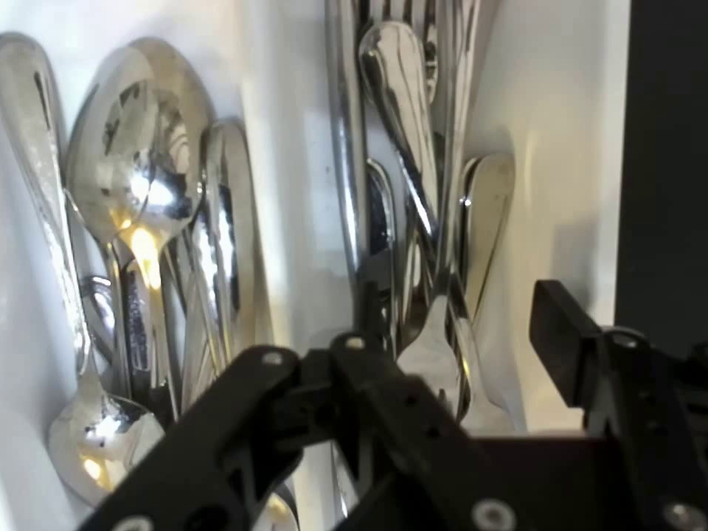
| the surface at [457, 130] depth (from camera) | 7 in |
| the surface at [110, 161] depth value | 7 in |
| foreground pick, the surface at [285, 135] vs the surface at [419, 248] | the surface at [285, 135] |
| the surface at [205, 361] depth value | 8 in |
